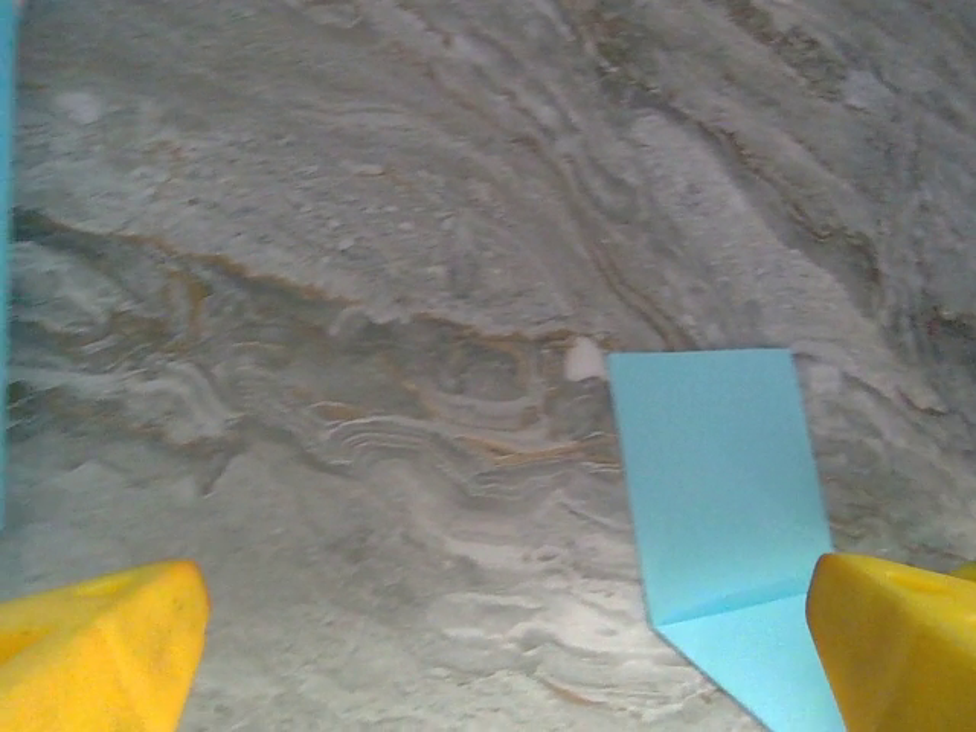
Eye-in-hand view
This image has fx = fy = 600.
Compared with the jaws, is the thin light cyan-blue paper sheet located at column 723, row 487 on the left or the right?
Answer: right
How far forward along the approach axis does the thin light cyan-blue paper sheet located at column 723, row 487 sit relative to the gripper's fingertips in mm? Number only.
Answer: 126
